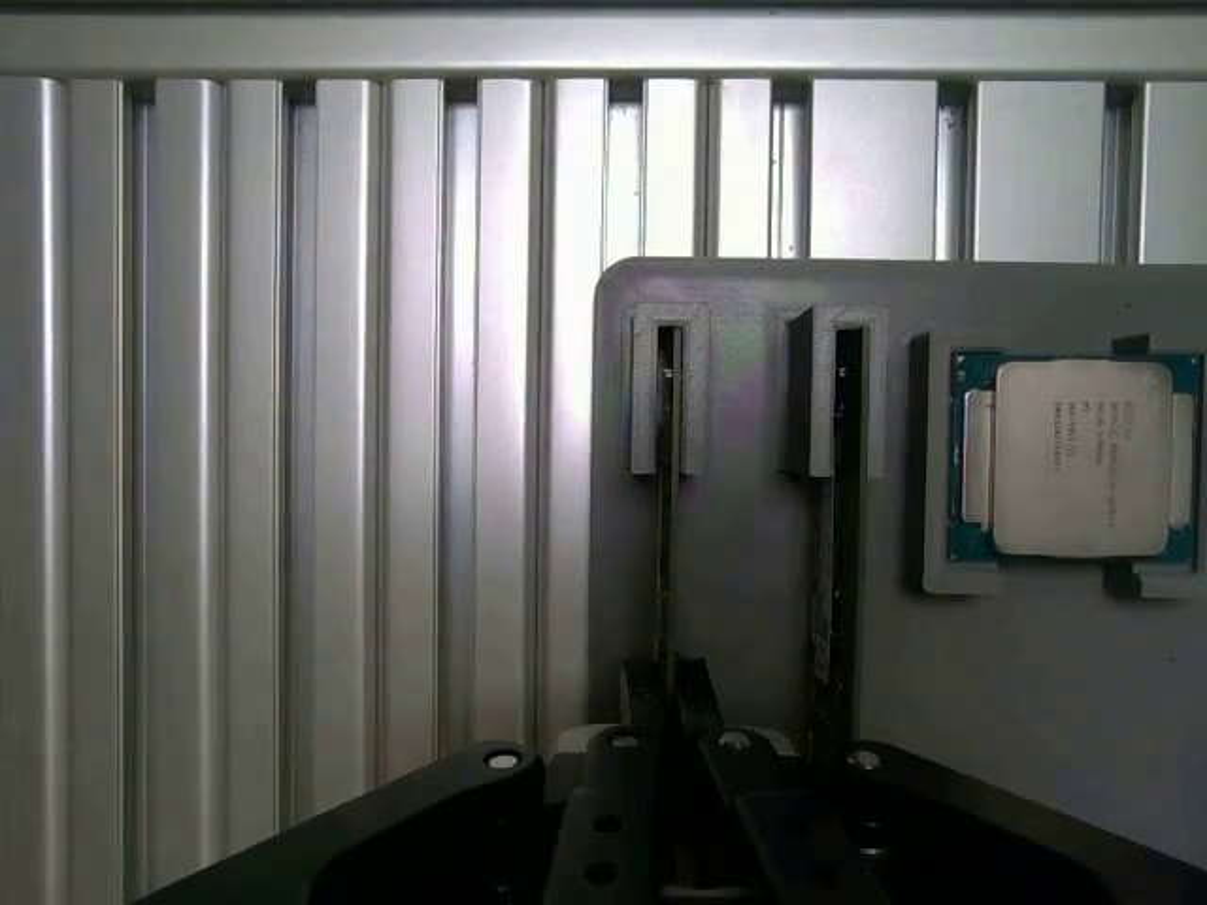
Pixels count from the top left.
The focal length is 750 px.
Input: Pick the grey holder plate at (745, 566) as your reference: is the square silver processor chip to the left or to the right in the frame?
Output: right
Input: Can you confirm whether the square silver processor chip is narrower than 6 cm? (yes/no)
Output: yes
